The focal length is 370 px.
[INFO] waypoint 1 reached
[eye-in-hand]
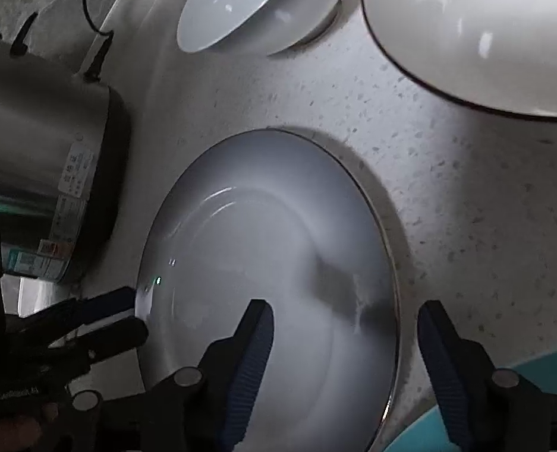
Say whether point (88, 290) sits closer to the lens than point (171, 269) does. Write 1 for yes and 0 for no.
0
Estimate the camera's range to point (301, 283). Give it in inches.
roughly 7.1 inches
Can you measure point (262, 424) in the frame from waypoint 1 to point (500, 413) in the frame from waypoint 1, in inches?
roughly 5.8 inches
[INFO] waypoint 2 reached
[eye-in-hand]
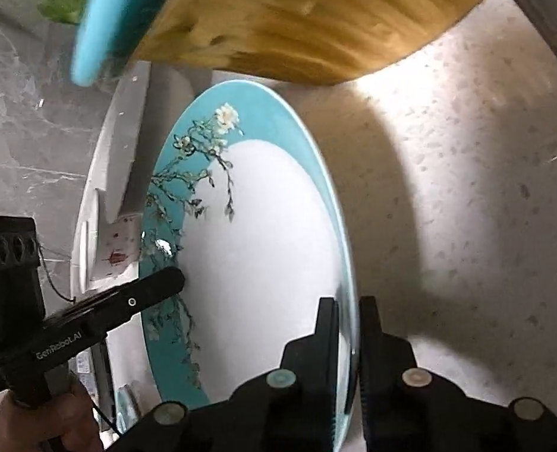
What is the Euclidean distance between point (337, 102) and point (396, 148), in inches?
roughly 1.8 inches
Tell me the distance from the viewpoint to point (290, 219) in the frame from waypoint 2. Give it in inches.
roughly 6.7 inches
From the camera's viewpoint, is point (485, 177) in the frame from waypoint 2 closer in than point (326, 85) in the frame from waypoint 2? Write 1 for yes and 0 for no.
1
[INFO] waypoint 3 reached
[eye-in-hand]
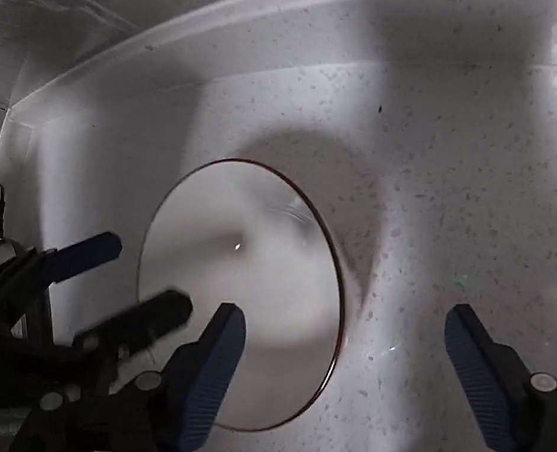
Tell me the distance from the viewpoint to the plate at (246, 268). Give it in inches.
roughly 8.5 inches
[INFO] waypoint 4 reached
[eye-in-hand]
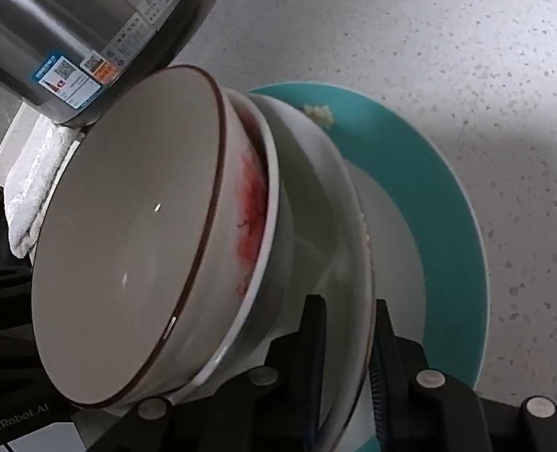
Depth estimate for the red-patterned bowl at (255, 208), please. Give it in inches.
roughly 3.5 inches
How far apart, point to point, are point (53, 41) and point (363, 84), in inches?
roughly 10.8 inches
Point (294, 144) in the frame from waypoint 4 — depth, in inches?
roughly 4.5 inches
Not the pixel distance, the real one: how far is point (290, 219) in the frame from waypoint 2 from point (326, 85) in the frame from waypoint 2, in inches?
roughly 2.8 inches
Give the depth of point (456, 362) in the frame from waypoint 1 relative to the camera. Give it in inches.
roughly 3.0 inches
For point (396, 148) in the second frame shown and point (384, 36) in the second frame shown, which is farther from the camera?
point (396, 148) in the second frame shown
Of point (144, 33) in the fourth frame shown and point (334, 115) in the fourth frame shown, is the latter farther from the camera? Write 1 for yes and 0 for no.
0
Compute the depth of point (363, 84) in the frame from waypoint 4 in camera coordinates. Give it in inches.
roughly 8.1 inches
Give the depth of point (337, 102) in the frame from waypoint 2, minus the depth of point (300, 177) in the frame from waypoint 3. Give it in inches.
-1.4 inches
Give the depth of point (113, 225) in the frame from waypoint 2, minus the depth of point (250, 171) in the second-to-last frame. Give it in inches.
9.4 inches
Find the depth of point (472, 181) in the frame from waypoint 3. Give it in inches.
roughly 6.1 inches
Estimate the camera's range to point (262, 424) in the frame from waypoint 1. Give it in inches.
roughly 6.9 inches
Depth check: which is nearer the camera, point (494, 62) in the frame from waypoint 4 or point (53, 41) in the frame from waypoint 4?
point (494, 62) in the frame from waypoint 4
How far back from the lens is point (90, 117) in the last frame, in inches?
roughly 13.3 inches
